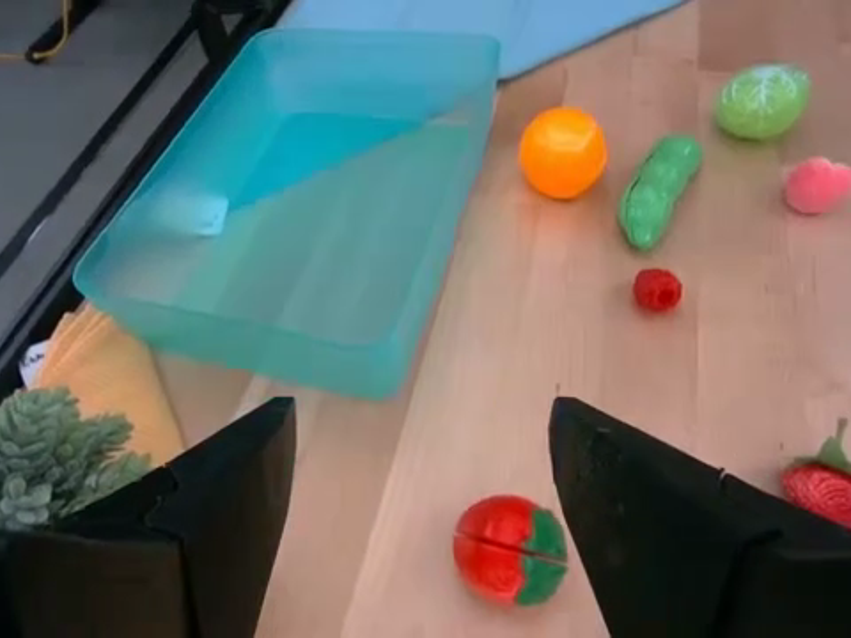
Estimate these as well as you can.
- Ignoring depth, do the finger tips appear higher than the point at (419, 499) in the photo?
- yes
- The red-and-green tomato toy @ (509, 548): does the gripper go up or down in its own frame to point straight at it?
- down
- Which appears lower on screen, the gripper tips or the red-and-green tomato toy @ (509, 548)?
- the red-and-green tomato toy @ (509, 548)
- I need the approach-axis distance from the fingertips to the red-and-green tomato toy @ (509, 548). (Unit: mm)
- roughly 87 mm
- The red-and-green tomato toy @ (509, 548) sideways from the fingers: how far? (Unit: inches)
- 1.7 in to the right
